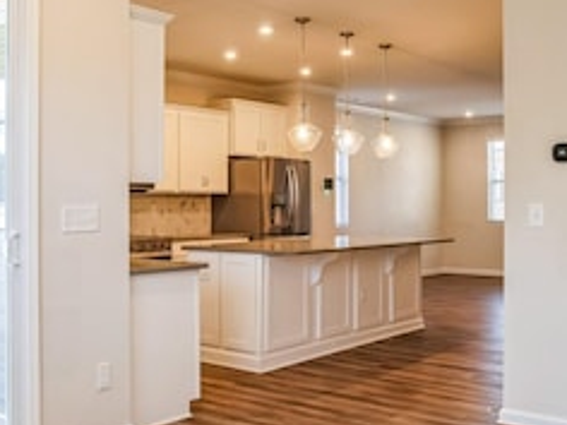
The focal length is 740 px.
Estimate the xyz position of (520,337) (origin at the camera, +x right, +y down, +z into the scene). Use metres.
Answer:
(1.28, 0.69, 4.26)

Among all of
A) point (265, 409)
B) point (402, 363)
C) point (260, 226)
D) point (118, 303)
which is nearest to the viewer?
point (118, 303)

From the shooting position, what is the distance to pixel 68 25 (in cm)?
352

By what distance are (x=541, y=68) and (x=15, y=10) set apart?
2.77 meters

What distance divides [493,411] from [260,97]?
18.7ft

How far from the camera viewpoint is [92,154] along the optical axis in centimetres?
363

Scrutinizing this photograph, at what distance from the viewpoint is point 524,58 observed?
13.9ft

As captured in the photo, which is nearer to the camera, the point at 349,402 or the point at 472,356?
the point at 349,402

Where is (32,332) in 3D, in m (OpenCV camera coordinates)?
(-1.19, 0.57, 3.34)

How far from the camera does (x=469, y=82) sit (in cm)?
919

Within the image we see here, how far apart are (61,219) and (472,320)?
5760 millimetres

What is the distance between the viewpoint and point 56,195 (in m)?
3.45

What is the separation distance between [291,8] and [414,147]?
7326mm

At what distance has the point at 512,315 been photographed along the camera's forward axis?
4273 mm

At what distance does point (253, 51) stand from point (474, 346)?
3412mm

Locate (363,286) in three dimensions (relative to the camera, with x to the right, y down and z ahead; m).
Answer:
(0.68, 0.67, 6.71)

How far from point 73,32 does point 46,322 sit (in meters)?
1.42

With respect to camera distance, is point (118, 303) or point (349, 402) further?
point (349, 402)

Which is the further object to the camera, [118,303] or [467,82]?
[467,82]

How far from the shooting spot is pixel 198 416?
430 centimetres

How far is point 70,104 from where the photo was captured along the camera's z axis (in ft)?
11.6

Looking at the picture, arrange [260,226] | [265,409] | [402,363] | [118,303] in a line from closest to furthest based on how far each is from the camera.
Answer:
[118,303]
[265,409]
[402,363]
[260,226]

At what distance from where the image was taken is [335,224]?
1031cm
